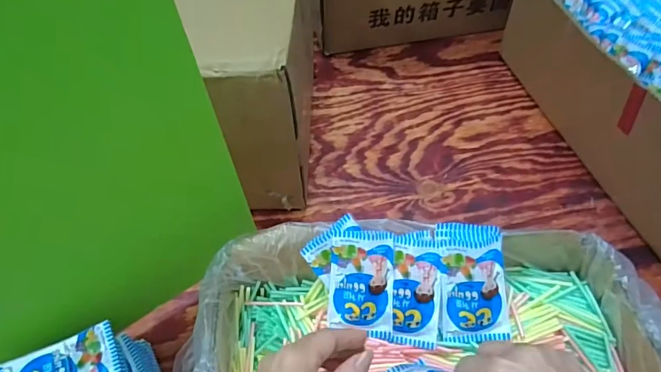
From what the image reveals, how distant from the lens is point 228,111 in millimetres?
554

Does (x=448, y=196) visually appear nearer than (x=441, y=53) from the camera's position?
Yes

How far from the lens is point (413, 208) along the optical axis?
699 mm

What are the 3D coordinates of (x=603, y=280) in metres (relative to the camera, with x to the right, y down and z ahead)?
(0.275, 0.096, 0.466)

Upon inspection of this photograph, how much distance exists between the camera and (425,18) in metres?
0.95

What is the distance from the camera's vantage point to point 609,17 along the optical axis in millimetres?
739

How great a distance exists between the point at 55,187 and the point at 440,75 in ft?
2.37

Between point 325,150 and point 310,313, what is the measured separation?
0.36 metres

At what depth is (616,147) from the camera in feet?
2.12

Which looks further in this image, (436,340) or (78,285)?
(78,285)

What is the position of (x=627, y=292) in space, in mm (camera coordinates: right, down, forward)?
(281, 101, 439)

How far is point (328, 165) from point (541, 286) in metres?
0.38

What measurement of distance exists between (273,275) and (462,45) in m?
0.73

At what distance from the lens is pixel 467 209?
0.69 m

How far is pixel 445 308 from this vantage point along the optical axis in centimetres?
45.7

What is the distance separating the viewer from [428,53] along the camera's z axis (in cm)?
98.0

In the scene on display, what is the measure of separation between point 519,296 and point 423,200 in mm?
253

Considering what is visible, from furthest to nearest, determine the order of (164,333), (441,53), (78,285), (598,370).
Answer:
(441,53) → (78,285) → (164,333) → (598,370)

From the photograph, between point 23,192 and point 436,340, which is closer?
point 436,340

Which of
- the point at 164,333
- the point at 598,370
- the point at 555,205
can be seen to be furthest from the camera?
the point at 555,205

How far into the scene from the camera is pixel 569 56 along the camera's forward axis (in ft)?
2.28

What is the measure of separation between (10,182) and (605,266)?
0.78 metres

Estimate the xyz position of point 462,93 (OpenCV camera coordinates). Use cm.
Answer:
(25.2, -17.7, 88.4)
